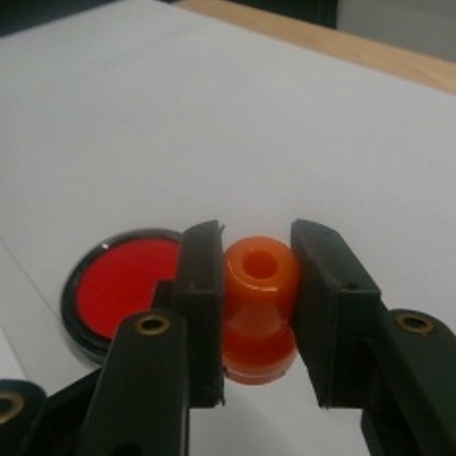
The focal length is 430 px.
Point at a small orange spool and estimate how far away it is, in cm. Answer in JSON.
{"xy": [262, 270], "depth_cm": 9.7}
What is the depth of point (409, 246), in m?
0.20
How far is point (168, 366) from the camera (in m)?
0.06
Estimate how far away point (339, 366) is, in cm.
7.7
